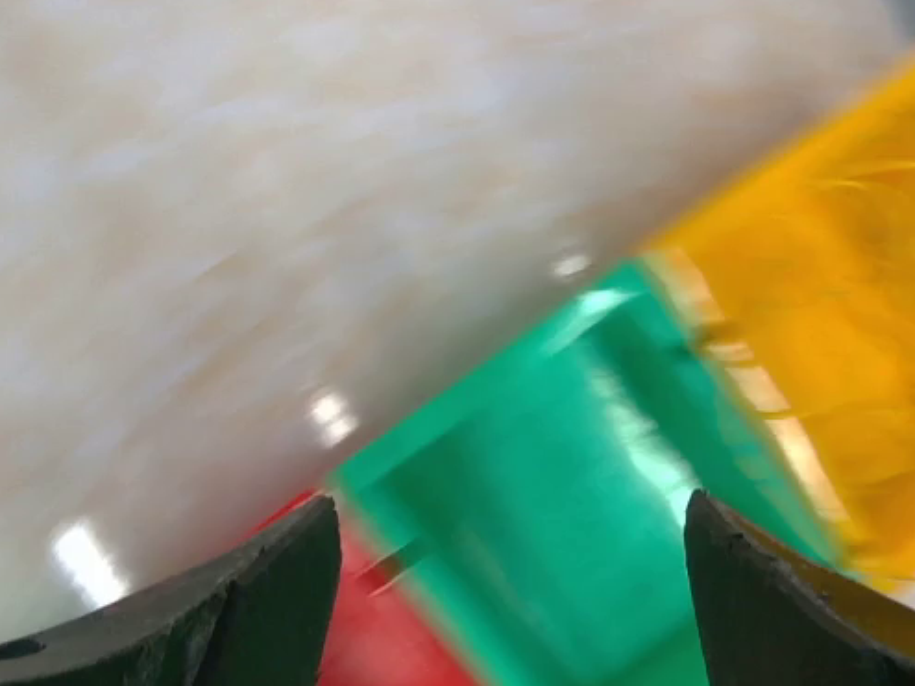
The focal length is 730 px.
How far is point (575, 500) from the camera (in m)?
0.31
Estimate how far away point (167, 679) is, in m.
0.07
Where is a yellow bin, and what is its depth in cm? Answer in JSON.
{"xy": [884, 289], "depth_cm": 30.9}
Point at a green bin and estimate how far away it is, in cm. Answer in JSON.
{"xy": [525, 498], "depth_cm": 30.7}
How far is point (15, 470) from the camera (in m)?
0.29
